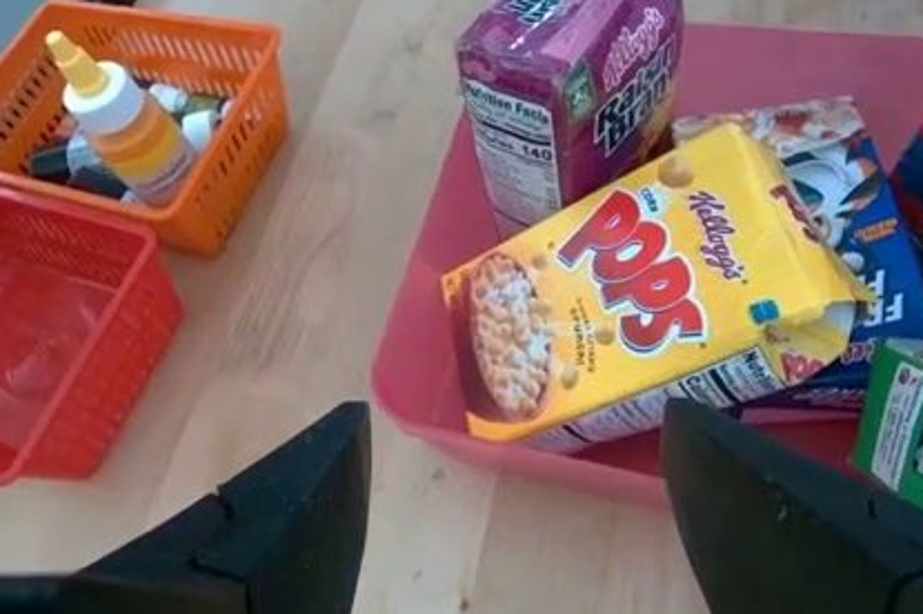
Q1. Which half, bottom or top, does the yellow box at (675, 292) occupy after the frame is given a three-quarter turn anticlockwise?
A1. Bottom.

Q2. If I push the pink tray at (755, 67) from its left side, will it move toward the centre or away from the centre of the photo?
A2. Away from the centre.

Q3. Suppose a robot must pull the yellow box at (675, 292), not push it, so it ends up further off-centre in the image. Which side of the yellow box at (675, 292) should the gripper hold, right or left?
A3. Right.

